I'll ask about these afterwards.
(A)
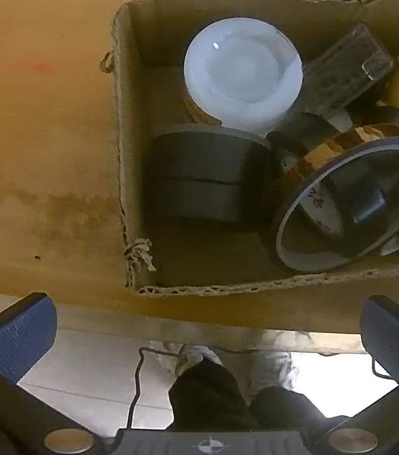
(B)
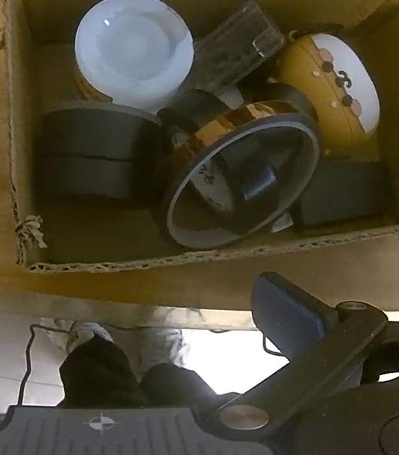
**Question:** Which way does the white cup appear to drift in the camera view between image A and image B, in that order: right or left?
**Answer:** left

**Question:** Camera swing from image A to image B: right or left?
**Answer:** right

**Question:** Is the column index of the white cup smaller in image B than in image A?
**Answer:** yes

